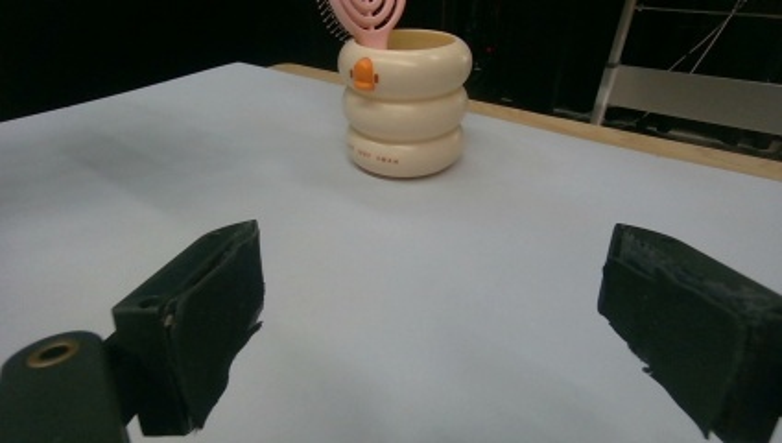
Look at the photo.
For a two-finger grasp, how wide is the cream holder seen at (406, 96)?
around 0.094 metres
